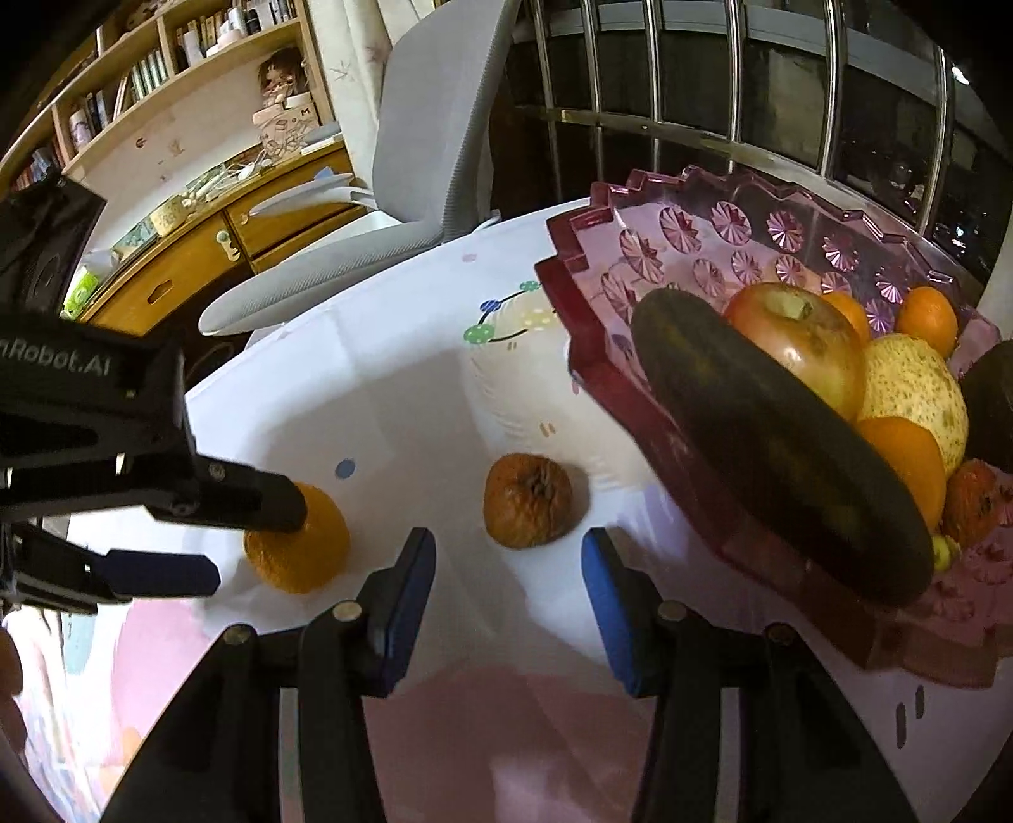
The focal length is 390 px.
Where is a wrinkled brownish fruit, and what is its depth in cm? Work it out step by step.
Position in the image: (529, 501)
Edges: (532, 547), (539, 455)
Span in the image = sqrt((539 - 532)**2 + (547 - 455)**2) = 92 px
Actual span ~ 2.9 cm
Depth = focal length * actual span / span in the image = 390 * 2.9 / 92 = 12.3 cm
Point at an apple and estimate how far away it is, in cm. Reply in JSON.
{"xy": [798, 342], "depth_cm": 9.0}
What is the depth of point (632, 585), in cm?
8.6
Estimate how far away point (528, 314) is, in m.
0.21
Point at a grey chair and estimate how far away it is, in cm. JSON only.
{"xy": [431, 146], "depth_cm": 38.5}
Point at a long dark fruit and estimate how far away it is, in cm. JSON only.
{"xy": [779, 456], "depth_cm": 5.9}
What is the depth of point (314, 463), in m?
0.17
